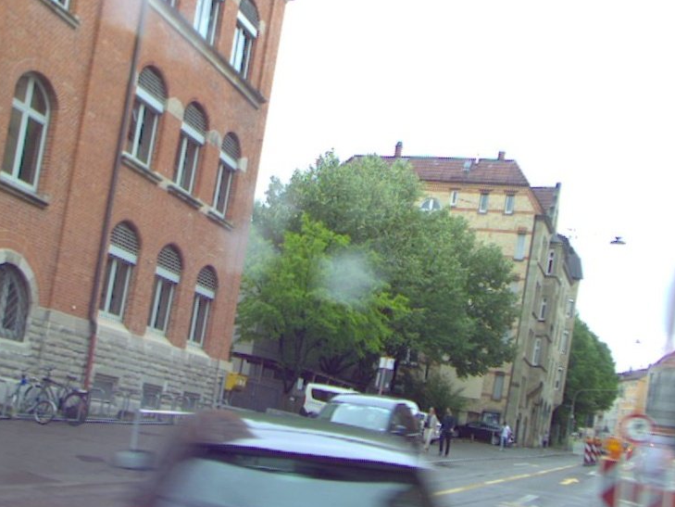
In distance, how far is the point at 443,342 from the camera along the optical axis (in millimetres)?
48725

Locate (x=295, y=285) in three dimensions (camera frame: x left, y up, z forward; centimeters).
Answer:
(182, -128, 3955)

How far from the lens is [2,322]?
1988cm

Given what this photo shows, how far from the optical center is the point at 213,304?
97.4ft

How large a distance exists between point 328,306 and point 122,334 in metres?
14.7

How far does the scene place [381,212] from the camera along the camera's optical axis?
48629 mm

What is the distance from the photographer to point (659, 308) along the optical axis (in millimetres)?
5551

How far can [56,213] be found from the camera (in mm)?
21400

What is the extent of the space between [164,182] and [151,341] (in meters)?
4.34

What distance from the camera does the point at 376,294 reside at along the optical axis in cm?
4223

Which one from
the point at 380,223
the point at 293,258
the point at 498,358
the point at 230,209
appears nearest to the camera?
the point at 230,209

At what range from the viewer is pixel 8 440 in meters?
14.7

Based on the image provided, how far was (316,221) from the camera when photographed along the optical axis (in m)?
47.3

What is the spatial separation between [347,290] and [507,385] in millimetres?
30926

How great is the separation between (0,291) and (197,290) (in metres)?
9.18

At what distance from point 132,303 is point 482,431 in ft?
144

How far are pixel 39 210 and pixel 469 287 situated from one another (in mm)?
36367

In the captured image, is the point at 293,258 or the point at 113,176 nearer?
the point at 113,176

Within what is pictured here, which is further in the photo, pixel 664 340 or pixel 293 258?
pixel 293 258

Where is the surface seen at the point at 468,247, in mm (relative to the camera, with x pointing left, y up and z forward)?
(-7475, 174, 56586)

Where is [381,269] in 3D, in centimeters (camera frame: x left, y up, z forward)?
(-202, -78, 4629)

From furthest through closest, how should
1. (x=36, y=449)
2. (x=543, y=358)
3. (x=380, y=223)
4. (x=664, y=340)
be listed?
(x=543, y=358) → (x=380, y=223) → (x=36, y=449) → (x=664, y=340)

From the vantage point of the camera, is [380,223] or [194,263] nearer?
[194,263]
